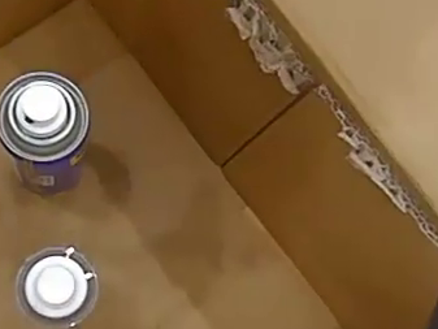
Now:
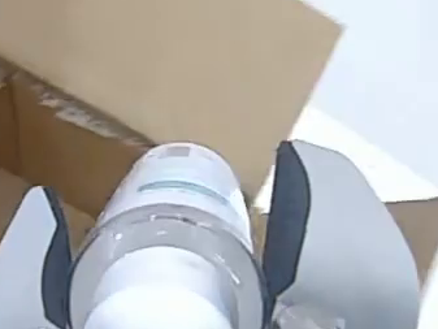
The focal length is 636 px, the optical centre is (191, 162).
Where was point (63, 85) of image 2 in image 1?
[376, 125]
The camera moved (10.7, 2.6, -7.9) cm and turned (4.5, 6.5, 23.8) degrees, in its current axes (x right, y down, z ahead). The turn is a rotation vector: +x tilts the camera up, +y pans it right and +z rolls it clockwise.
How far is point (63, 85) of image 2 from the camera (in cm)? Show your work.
Match in image 1: (376, 125)
Lens distortion: small
Corrected for the turn = (376, 125) rotated by (-4.5, -6.5, -23.8) degrees = (282, 119)
Parallax in x = 282 - 63 = 219 px
Pixels from centre = 282 - 191 = 91 px
Depth = (focal length * move right - pixels from centre * move ahead) / parallax = (636 * 10.7 - 91 * (-7.9)) / 219 = (6805.2 - (-718.9)) / 219 = 7524.1 / 219 = 34.4 cm
